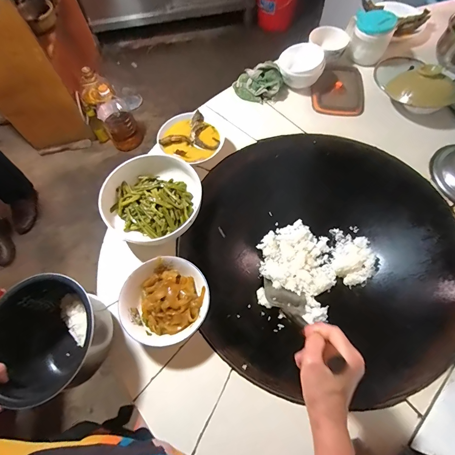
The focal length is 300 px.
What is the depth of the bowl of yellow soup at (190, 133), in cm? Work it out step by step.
Opposite edges: (169, 119), (208, 160)
True size ≈ 13.4 cm
Size in the image = √((208 − 169)² + (160 − 119)²) = 57 px
Distance from the camera = focal length × true size ÷ size in the image = 300 × 13.4 ÷ 57 = 70.5 cm
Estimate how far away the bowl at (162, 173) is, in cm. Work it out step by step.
Opposite edges: (98, 199), (201, 199)
True size ≈ 21.5 cm
Size in the image = 201 − 98 = 103 px
Distance from the camera = focal length × true size ÷ size in the image = 300 × 21.5 ÷ 103 = 62.6 cm
